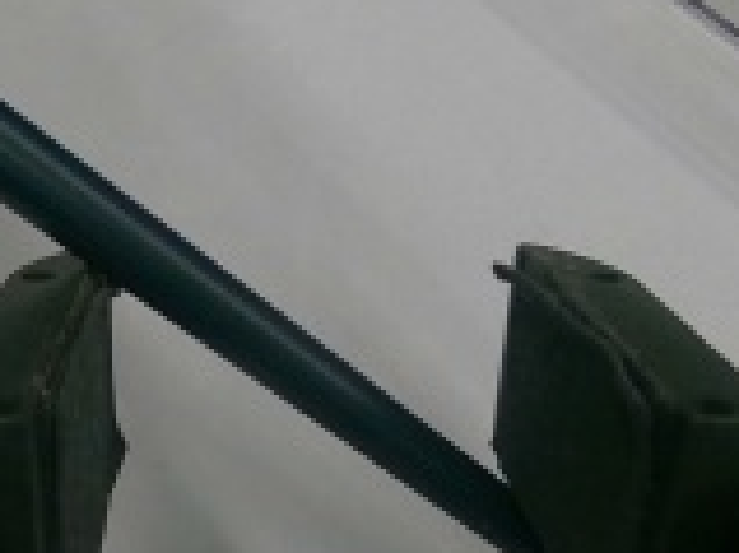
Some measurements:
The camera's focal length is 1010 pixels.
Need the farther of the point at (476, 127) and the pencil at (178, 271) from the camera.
My answer is the point at (476, 127).
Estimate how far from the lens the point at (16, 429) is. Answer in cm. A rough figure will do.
Approximately 7 centimetres.
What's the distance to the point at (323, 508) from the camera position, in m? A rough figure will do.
Roughly 0.14 metres.
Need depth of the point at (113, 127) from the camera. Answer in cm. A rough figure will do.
Its depth is about 18 centimetres.
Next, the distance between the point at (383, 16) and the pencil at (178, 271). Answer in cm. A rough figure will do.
About 14 centimetres apart.
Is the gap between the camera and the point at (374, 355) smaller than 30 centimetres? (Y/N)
Y
